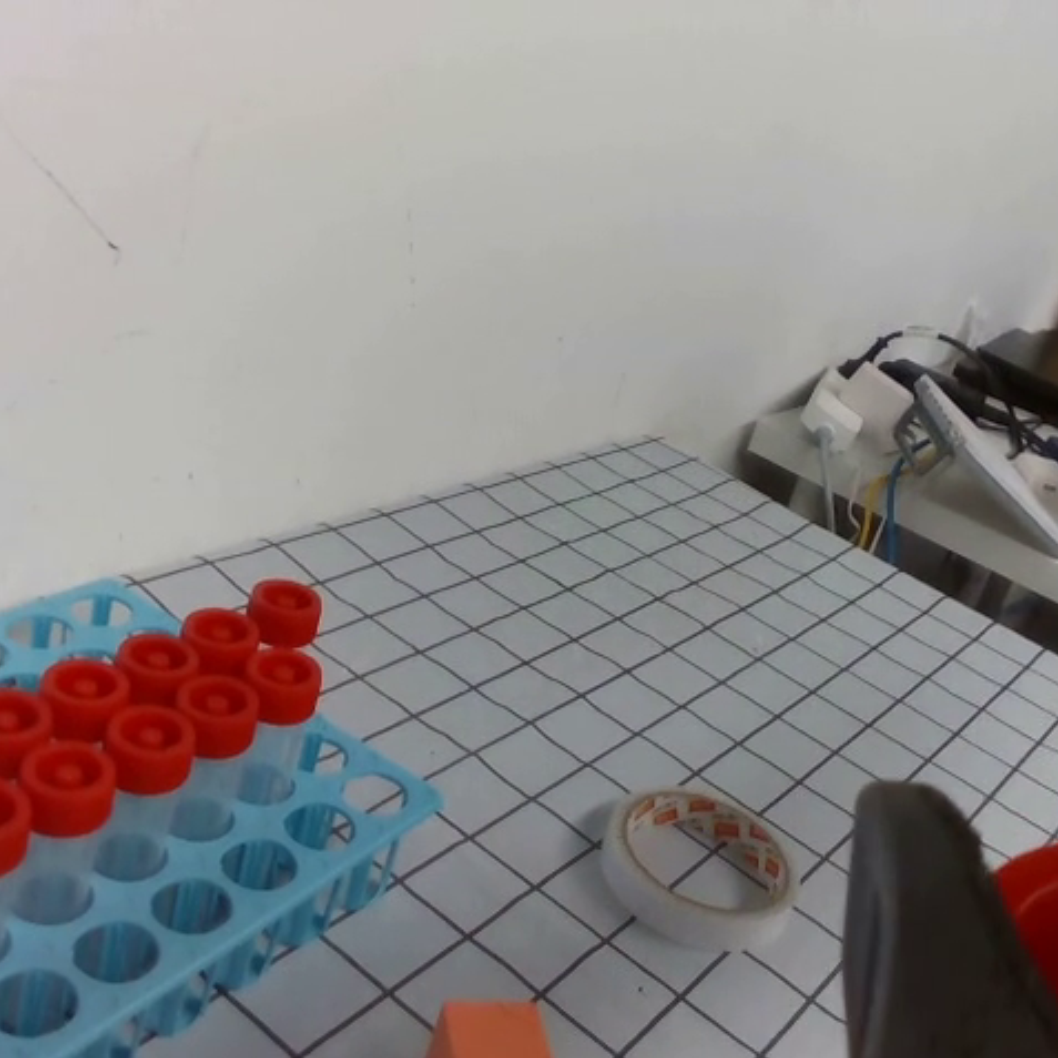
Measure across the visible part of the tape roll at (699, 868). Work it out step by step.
True span ≈ 8.2 cm
Edges: (605, 830), (788, 909)
Apparent span = √((788 − 605)² + (909 − 830)²) = 199 px
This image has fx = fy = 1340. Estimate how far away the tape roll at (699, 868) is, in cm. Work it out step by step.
Depth = focal length × true span / apparent span = 1340 × 8.2 / 199 = 55.2 cm
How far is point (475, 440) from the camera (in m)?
0.86
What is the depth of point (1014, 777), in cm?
73.8
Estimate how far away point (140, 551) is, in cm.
67.8
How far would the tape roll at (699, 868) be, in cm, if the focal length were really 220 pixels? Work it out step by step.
Depth = focal length × true span / apparent span = 220 × 8.2 / 199 = 9.1 cm
